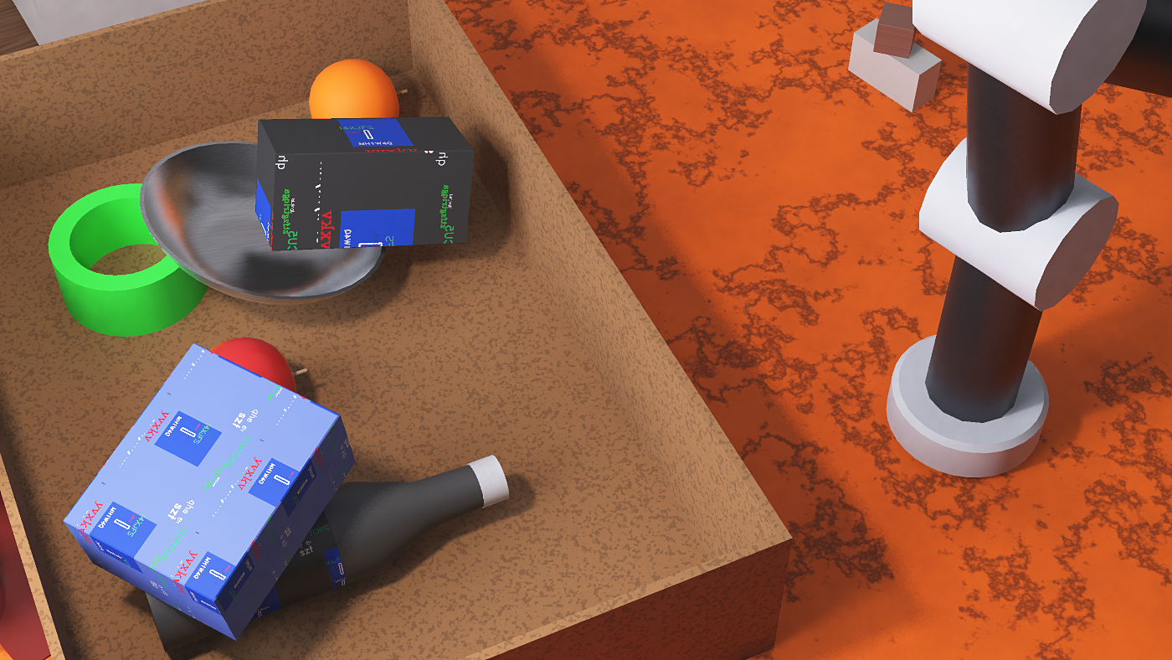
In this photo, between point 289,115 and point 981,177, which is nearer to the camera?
point 981,177

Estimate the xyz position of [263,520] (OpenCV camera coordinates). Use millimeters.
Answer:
(-181, 107, 1005)

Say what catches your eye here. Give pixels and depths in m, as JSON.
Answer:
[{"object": "cube", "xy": [895, 31], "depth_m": 1.396}, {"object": "box", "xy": [213, 490], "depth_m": 1.015}]

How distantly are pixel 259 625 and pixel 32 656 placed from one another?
0.14m

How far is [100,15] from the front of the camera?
231.2 cm

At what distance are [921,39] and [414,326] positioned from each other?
1.688 ft

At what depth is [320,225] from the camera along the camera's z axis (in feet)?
3.99

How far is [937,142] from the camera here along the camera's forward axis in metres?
1.41

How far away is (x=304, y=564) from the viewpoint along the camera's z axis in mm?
1081

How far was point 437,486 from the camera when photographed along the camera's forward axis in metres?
1.12

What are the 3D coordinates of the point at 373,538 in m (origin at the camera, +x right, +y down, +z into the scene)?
(-0.130, 0.128, 1.094)

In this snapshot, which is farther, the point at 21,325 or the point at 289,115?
the point at 289,115

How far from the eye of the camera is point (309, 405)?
104.0 centimetres

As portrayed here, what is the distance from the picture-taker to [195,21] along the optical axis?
52.18 inches

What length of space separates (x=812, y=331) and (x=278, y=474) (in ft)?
1.42

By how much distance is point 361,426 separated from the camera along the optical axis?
1.21 metres

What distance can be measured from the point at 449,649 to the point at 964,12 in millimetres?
493
